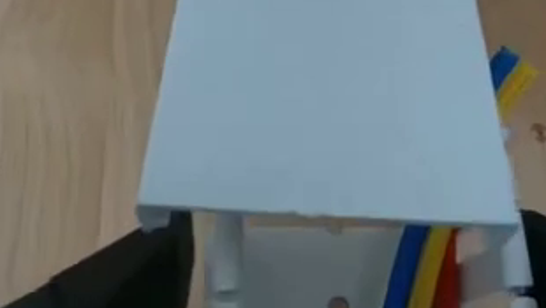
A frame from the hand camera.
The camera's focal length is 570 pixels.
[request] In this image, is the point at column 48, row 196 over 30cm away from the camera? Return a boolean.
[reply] false
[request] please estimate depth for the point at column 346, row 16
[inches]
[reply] About 3.8in.
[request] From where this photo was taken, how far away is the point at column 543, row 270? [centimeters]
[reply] Somewhere near 9.2cm.
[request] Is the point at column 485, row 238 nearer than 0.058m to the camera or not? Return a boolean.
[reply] false
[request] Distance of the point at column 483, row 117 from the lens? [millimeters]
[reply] It's 88mm away.
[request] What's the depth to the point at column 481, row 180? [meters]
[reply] Close to 0.082m.
